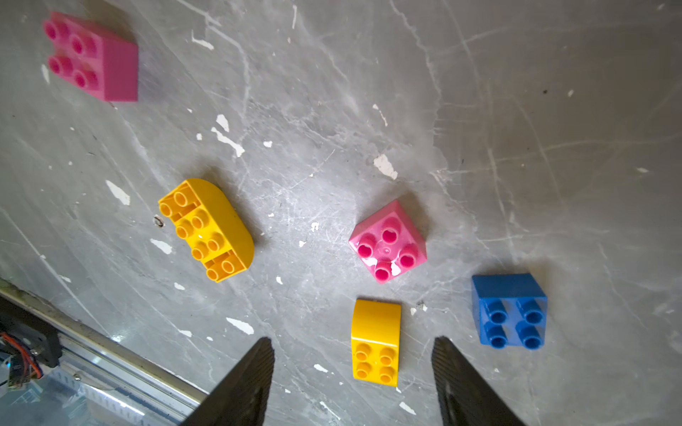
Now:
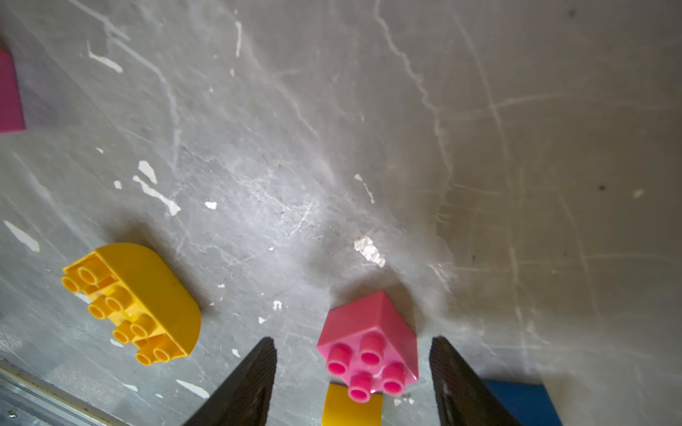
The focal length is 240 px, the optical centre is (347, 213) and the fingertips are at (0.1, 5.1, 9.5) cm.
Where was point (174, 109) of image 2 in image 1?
[247, 71]
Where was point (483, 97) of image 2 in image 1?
[456, 36]
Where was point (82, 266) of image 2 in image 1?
[178, 191]
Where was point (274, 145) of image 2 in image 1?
[316, 89]
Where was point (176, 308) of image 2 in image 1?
[237, 233]
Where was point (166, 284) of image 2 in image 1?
[230, 214]
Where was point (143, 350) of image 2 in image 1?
[212, 268]
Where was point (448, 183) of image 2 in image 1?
[438, 102]
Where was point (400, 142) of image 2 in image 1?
[404, 75]
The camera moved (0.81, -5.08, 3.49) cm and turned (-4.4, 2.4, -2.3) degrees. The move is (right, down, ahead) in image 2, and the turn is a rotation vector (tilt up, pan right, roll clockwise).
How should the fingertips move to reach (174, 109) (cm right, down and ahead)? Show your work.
In image 1: (247, 71)
Lens distortion: small, but non-square pixels can throw off triangulation
Depth by eye ≈ 9.5 cm
Right of the camera ≈ -6.9 cm
Down from the camera ≈ -3.9 cm
Offset = (right, down, depth) − fingertips = (-6.9, -3.9, 9.5) − (0.1, 5.1, 9.5) = (-7.0, -9.0, 0.0) cm
Between the fingers? no
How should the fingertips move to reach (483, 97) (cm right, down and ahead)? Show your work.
In image 1: (456, 36)
Lens distortion: small, but non-square pixels can throw off triangulation
Depth by eye ≈ 7.5 cm
Right of the camera ≈ 4.3 cm
Down from the camera ≈ -3.4 cm
Offset = (right, down, depth) − fingertips = (4.3, -3.4, 7.5) − (0.1, 5.1, 9.5) = (4.2, -8.5, -2.0) cm
Between the fingers? no
